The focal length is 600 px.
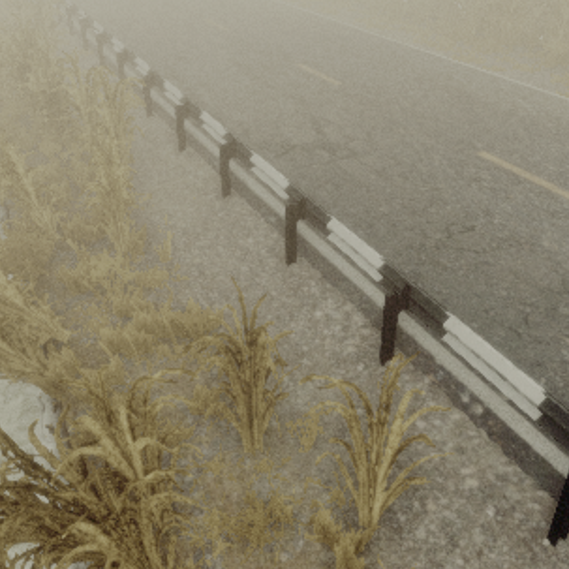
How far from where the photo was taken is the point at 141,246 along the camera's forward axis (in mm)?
7808

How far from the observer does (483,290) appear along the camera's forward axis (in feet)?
23.5

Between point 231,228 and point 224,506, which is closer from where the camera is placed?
point 224,506

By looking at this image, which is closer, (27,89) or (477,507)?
(477,507)

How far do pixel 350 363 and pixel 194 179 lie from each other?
15.3ft

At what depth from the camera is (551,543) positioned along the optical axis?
5071 millimetres

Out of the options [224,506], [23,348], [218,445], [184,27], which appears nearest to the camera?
[224,506]

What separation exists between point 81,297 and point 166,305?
1.38 meters

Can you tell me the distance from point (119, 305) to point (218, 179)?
3486mm

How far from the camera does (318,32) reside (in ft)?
54.2

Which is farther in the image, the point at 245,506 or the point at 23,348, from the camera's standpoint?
the point at 23,348

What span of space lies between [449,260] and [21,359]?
5068 millimetres

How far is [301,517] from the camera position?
5217 mm

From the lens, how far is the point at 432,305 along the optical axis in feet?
19.4

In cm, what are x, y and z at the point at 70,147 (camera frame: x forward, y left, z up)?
(1067, 399, 256)

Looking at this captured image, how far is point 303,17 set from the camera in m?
18.2

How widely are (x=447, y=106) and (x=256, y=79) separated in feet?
14.0

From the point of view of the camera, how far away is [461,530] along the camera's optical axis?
5163 millimetres

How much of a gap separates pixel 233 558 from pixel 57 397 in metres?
2.57

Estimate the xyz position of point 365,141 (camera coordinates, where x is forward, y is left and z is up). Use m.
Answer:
(10.33, -1.39, 2.53)

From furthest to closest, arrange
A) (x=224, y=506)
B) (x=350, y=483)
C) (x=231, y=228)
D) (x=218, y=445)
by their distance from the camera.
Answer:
1. (x=231, y=228)
2. (x=218, y=445)
3. (x=224, y=506)
4. (x=350, y=483)

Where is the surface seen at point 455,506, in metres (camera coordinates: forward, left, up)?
(5.33, -1.35, -1.72)

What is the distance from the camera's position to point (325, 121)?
437 inches
